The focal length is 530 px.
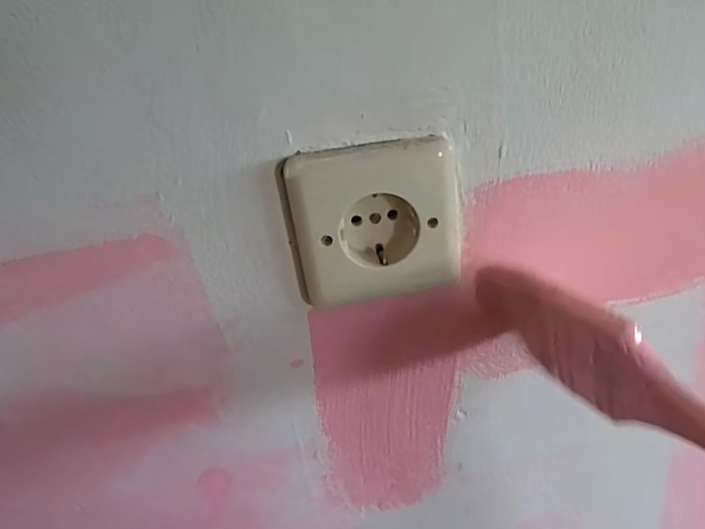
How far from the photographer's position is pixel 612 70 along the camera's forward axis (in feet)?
0.776

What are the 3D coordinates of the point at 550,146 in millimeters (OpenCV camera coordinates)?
(99, -58, 251)

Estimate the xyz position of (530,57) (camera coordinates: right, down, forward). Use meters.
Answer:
(0.082, -0.095, 0.232)

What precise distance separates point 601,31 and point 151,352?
10.52 inches

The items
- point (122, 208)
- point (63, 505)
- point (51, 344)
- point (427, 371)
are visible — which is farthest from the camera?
point (63, 505)

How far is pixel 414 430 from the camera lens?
12.75 inches

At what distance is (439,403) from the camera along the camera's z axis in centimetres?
31.6

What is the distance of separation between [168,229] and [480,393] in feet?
0.646

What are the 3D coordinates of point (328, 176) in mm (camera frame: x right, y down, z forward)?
(-10, -39, 238)

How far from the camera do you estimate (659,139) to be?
25.4cm

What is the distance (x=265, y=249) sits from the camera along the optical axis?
0.265 meters

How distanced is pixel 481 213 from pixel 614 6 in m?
0.112

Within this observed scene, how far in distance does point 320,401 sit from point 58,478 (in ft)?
0.516

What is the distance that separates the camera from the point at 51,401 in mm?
293

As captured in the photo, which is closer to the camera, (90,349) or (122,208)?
(122,208)

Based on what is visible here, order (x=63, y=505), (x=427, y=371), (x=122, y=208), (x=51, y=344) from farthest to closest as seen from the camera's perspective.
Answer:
(x=63, y=505) → (x=427, y=371) → (x=51, y=344) → (x=122, y=208)

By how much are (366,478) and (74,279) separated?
203 mm

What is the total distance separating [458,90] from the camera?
237 mm

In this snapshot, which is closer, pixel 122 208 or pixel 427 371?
pixel 122 208

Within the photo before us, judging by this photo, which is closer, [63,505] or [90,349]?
[90,349]

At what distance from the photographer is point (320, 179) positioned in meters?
0.237

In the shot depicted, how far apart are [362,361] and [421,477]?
10.4 centimetres

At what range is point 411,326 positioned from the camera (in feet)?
0.945
